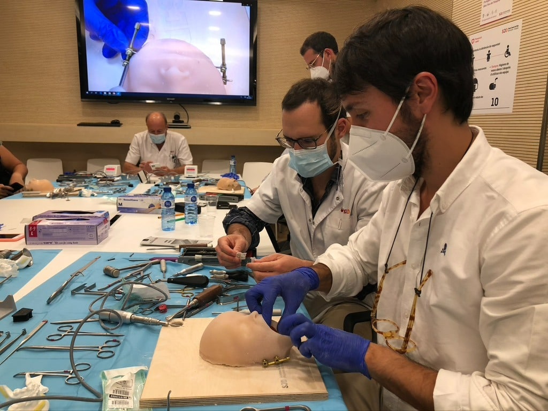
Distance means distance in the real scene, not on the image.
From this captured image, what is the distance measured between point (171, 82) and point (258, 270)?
410 cm

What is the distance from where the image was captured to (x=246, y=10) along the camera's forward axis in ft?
15.7

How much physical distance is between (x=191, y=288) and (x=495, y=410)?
0.94 meters

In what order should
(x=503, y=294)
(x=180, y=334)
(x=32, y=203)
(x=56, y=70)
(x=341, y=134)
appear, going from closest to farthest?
(x=503, y=294) < (x=180, y=334) < (x=341, y=134) < (x=32, y=203) < (x=56, y=70)

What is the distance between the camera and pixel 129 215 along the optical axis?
2326 millimetres

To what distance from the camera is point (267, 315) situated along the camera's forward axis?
1.02 m

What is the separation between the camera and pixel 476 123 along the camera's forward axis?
2734 millimetres

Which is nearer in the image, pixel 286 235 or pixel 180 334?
pixel 180 334

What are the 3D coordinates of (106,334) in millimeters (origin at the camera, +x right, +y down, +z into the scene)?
(-452, 348, 1031)

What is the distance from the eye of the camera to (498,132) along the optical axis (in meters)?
2.55

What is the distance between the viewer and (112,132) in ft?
15.5

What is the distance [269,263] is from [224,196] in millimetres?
1493

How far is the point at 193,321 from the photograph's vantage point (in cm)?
109

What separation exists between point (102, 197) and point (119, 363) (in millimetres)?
2168

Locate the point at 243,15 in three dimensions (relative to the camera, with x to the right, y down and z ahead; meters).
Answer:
(-0.38, -2.39, 4.80)

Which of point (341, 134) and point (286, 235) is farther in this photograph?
point (286, 235)

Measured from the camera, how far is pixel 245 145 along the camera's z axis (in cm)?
520

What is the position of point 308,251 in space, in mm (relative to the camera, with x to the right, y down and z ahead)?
(163, 216, 1798)

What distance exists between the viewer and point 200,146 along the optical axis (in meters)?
5.25

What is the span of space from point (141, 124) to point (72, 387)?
4.55m

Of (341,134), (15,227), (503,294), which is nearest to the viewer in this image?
(503,294)

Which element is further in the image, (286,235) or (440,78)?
(286,235)

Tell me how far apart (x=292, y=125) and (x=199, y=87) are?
3630 mm
